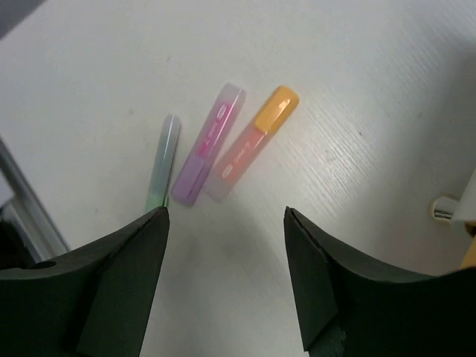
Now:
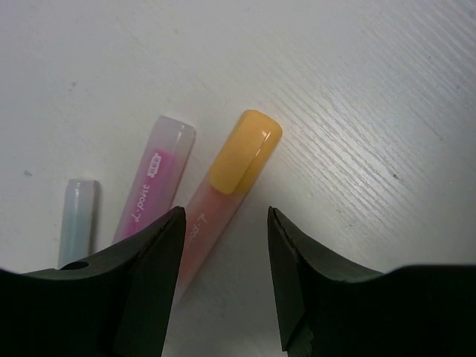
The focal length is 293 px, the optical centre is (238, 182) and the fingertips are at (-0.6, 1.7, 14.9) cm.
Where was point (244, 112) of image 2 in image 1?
[278, 86]
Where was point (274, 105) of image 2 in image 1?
[296, 84]
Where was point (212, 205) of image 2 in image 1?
[254, 138]
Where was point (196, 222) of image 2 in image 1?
[244, 146]
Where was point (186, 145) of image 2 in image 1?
[240, 102]
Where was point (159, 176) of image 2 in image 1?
[223, 118]
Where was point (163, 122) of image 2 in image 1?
[228, 86]
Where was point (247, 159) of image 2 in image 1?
[277, 114]
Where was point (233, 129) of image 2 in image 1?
[271, 95]
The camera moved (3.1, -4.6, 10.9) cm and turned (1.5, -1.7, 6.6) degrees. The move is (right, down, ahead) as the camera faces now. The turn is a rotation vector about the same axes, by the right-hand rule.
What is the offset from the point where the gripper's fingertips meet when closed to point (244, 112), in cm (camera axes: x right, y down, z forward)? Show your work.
Same point in image 1: (278, 86)
Lens distortion: small
Corrected for the turn = (278, 86) rotated by (-1.5, 1.7, -6.6) degrees = (276, 90)
Shift in x = 276 − 244 = 32 px
Pixels from centre = 276 − 238 = 38 px
Depth = (focal length × move right − pixels from centre × move ahead) / shift = (293 × 3.1 − 38 × 10.9) / 32 = (908.3 − 414.2) / 32 = 494.1 / 32 = 15.4 cm
Right of the camera = (x − centre x) × depth / focal length = (244 − 238) × 15.4 / 293 = 0.3 cm
Down from the camera = (y − centre y) × depth / focal length = (112 − 182) × 15.4 / 293 = -3.7 cm
From the fingertips = (right, down, depth) − fingertips = (0.3, -3.7, 15.4) − (-0.6, 1.7, 14.9) = (0.9, -5.4, 0.5) cm
Would the fingertips close on that exact spot? no
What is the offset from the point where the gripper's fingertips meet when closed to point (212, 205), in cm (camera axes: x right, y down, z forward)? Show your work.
Same point in image 1: (254, 138)
Lens distortion: small
Corrected for the turn = (254, 138) rotated by (-1.5, 1.7, -6.6) degrees = (258, 144)
Shift in y = 144 − 205 = -61 px
Pixels from centre = 144 − 182 = -38 px
Depth = (focal length × move down − pixels from centre × move ahead) / shift = (293 × (-4.6) − (-38) × 10.9) / (-61) = (-1347.8 − (-414.2)) / (-61) = -933.6 / (-61) = 15.3 cm
Right of the camera = (x − centre x) × depth / focal length = (212 − 238) × 15.3 / 293 = -1.4 cm
Down from the camera = (y − centre y) × depth / focal length = (205 − 182) × 15.3 / 293 = 1.2 cm
From the fingertips = (right, down, depth) − fingertips = (-1.4, 1.2, 15.3) − (-0.6, 1.7, 14.9) = (-0.8, -0.5, 0.4) cm
Would the fingertips close on that exact spot? maybe
